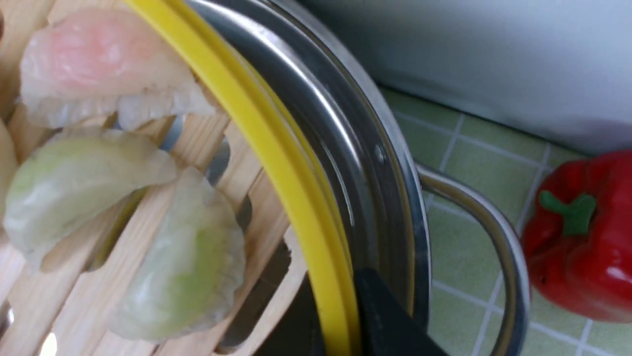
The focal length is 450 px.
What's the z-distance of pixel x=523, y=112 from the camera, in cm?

Approx. 23.2 cm.

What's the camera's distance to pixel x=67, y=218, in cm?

Approx. 11.4 cm.

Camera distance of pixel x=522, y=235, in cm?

Approx. 22.7 cm.

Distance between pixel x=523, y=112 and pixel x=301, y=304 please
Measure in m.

Approx. 0.185 m.

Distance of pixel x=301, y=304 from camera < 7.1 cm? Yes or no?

No.

